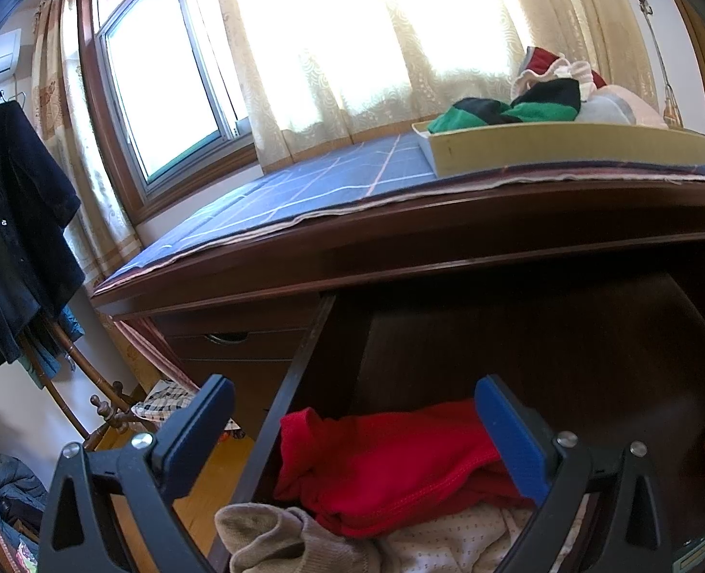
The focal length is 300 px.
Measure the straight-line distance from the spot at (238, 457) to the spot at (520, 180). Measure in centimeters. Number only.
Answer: 104
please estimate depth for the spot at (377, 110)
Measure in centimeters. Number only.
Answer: 61
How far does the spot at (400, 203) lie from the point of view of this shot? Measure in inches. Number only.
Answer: 7
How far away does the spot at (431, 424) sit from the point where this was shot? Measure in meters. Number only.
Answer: 0.15
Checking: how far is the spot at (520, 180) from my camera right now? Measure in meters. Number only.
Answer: 0.15
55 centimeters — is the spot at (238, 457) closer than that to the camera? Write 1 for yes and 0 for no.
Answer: 0
